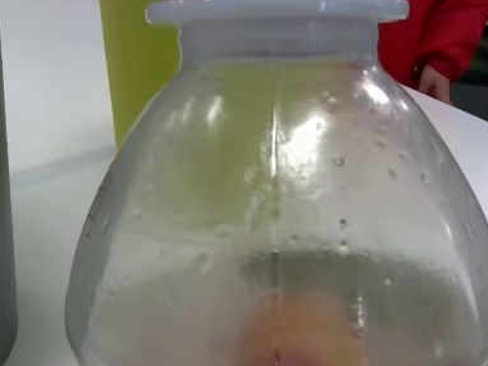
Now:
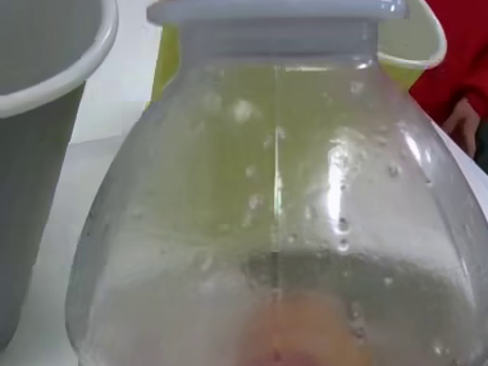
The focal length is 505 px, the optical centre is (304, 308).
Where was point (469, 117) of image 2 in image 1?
[438, 81]
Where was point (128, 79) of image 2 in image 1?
[84, 105]
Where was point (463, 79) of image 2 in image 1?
[419, 49]
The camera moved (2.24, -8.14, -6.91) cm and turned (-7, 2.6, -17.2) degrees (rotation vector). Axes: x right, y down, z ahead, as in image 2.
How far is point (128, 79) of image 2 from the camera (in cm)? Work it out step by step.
In image 1: (84, 105)
Lens distortion: small
Without the rotation = (84, 105) rotated by (7, -2.6, 17.2) degrees = (127, -41)
Shift in y = -41 - 79 = -120 px
Pixels from centre = -41 - 308 = -349 px
Depth = (focal length * move down - pixels from centre * move ahead) / shift = (505 * (-8.14) - (-349) * (-6.91)) / (-120) = (-4110.7 - 2411.59) / (-120) = -6522.29 / (-120) = 54.4 cm
